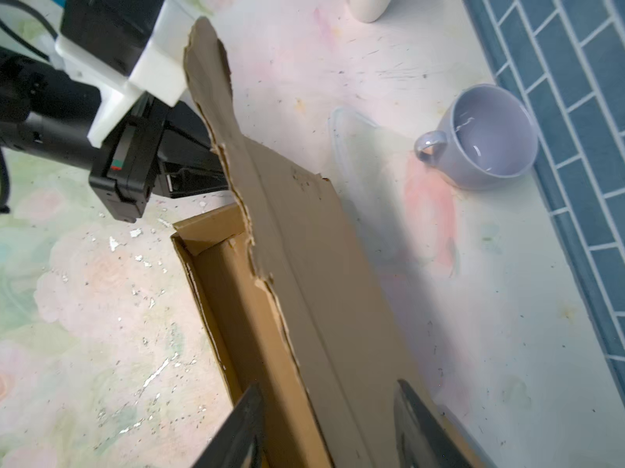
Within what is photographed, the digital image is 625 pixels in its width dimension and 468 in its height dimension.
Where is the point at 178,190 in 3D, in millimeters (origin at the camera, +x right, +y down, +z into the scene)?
(-109, -33, 223)

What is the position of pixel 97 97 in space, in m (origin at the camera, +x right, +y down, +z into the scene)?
(-0.134, -0.080, 0.176)

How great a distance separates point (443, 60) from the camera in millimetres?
432

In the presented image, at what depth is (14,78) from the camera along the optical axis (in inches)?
6.44

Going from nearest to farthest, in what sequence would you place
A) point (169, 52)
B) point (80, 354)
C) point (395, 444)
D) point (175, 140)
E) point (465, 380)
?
1. point (169, 52)
2. point (395, 444)
3. point (175, 140)
4. point (80, 354)
5. point (465, 380)

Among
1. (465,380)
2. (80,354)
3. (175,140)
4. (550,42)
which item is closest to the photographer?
(175,140)

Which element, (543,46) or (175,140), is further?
(543,46)

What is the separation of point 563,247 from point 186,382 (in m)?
0.569

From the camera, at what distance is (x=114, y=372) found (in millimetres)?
278

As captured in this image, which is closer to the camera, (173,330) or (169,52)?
(169,52)

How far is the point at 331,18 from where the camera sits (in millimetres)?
421

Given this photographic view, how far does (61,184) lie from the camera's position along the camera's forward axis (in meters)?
0.314

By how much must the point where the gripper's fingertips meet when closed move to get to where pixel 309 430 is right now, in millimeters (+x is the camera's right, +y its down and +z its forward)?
(-7, 149, 192)

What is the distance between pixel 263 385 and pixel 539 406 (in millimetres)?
358

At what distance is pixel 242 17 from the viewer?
0.399 meters

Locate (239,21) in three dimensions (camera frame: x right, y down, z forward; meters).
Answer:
(-0.103, -0.285, 0.397)

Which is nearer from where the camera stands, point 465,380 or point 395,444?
point 395,444

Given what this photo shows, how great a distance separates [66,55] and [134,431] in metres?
0.306

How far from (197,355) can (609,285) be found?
56.1 centimetres

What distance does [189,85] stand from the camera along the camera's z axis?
10.9 cm

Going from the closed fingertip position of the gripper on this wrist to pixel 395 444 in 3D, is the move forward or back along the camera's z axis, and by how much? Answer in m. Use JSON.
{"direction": "forward", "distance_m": 0.054}

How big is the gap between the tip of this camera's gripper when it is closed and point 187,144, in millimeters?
174

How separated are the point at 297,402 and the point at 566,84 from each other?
1.784ft

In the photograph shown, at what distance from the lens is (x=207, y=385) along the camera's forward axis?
28.5cm

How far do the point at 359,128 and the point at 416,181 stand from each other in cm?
10.8

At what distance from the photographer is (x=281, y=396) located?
0.946ft

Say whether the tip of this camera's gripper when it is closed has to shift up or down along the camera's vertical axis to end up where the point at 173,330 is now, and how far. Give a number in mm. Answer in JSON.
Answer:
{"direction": "down", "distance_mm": 46}
